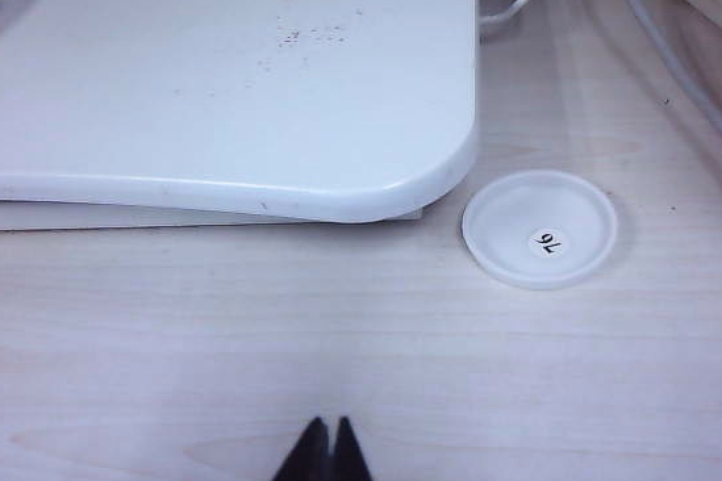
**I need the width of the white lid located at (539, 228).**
7.0cm.

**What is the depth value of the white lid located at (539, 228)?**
27.7cm.

